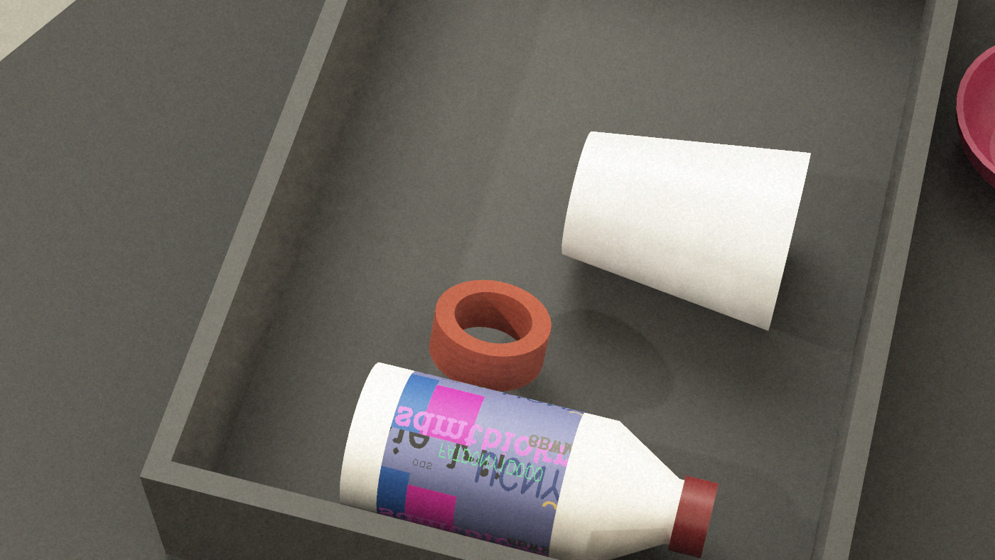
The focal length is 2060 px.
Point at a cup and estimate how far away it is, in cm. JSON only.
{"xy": [688, 218], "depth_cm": 83.2}
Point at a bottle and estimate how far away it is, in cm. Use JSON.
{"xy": [514, 471], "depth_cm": 78.5}
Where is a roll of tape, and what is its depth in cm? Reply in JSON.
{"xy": [496, 314], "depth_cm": 85.4}
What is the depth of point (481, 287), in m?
0.85
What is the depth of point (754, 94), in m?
0.94
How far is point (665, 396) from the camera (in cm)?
86.5
